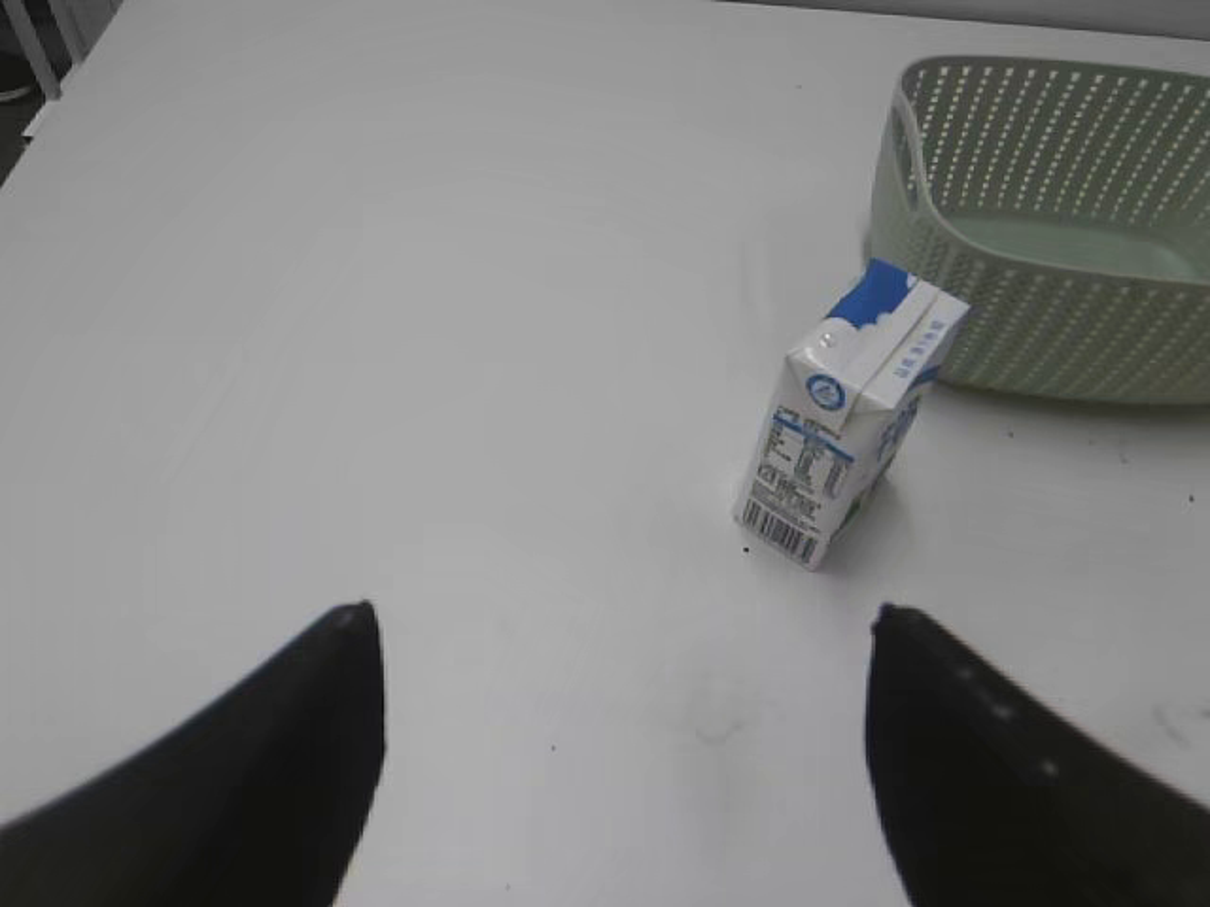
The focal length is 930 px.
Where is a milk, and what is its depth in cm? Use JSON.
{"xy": [851, 416], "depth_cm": 29.9}
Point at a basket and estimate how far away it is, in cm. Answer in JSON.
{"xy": [1061, 339], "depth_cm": 38.7}
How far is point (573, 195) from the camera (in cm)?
51.5
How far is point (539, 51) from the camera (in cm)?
60.0
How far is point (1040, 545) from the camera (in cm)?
38.4
